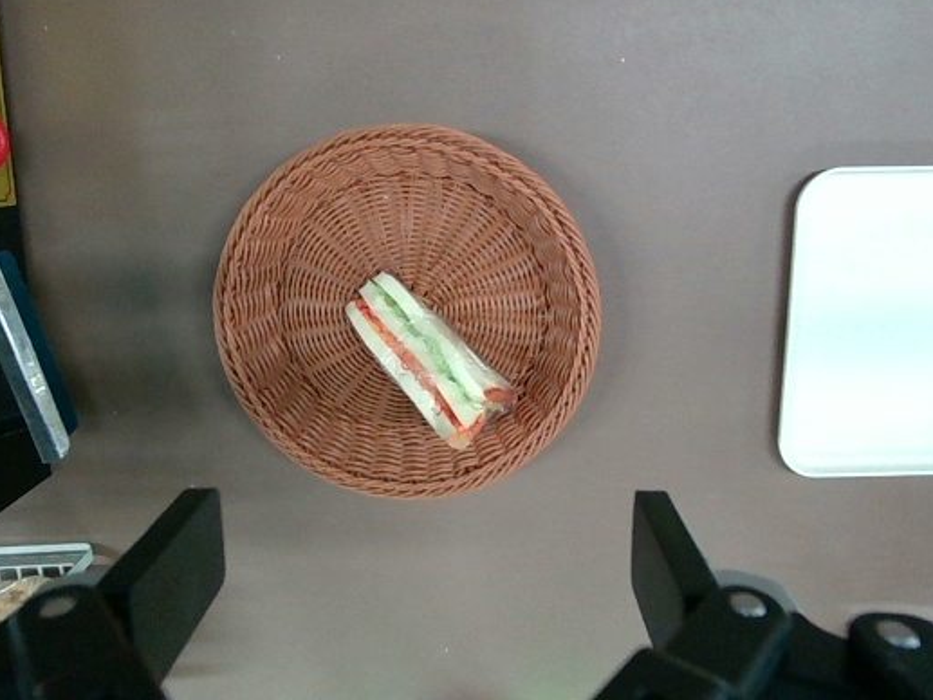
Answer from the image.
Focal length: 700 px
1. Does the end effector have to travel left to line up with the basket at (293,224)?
Yes.
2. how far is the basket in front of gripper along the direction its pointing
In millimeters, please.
398 mm.
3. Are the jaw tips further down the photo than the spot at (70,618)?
No.
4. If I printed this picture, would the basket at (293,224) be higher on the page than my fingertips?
Yes.
